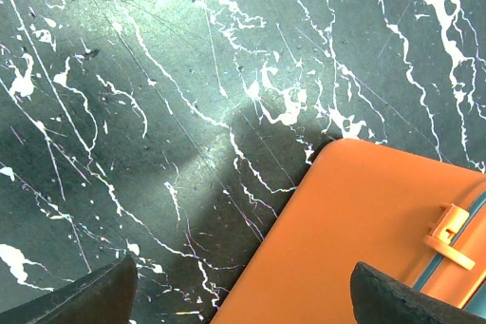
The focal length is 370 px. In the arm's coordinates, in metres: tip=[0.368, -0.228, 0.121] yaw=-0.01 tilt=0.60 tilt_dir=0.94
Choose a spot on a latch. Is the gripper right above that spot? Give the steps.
Latch: at (454, 217)
Where the gripper would land: (184, 190)
Offset right in the image ≈ 0.082 m
Offset up in the image ≈ 0.019 m (measured in the arm's xy plane; from this camera angle, the point appears below the landing spot)
Image right, in the arm's axes = (cos(yaw), sin(yaw)) = (cos(-0.01), sin(-0.01)) = (1.000, -0.010)
Image up, in the arm's axes = (-sin(yaw), cos(yaw)) = (0.010, 1.000)
Move = offset right × image right + offset up × image up = 0.082 × (1.000, -0.010) + 0.019 × (0.010, 1.000) = (0.082, 0.018) m
Target = tip + move = (0.368, -0.228) + (0.082, 0.018) = (0.450, -0.210) m
Distance to move = √(0.082² + 0.018²) = 0.084 m
Lined up (within 0.02 m)? 0.084 ≥ 0.02, so no
